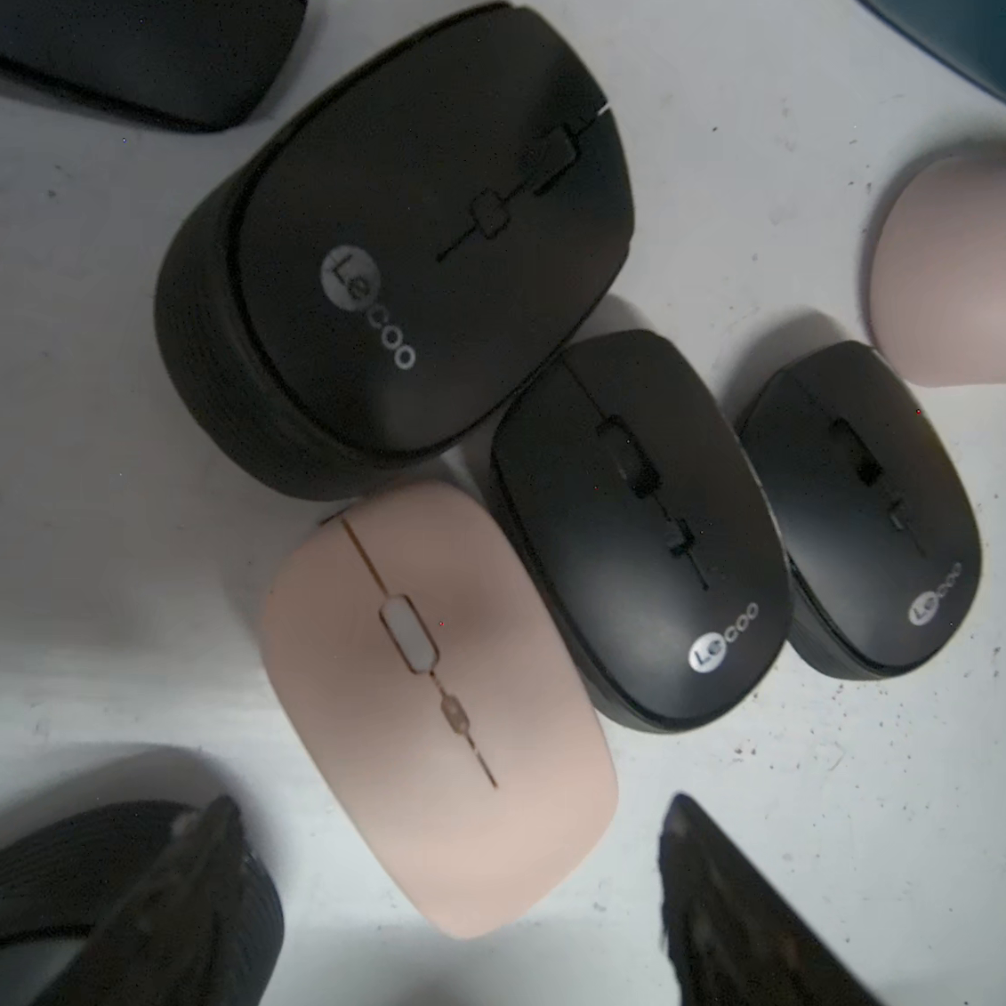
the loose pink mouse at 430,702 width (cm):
5.5
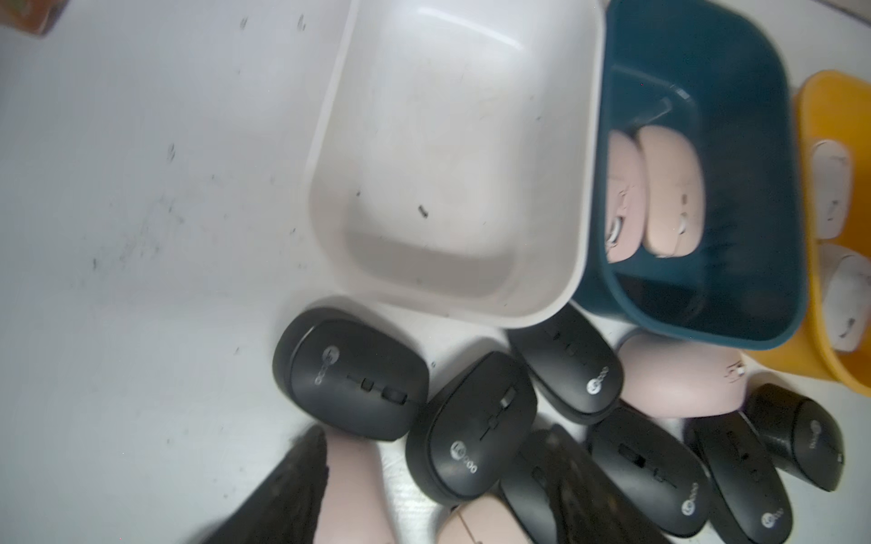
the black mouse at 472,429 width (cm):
6.1
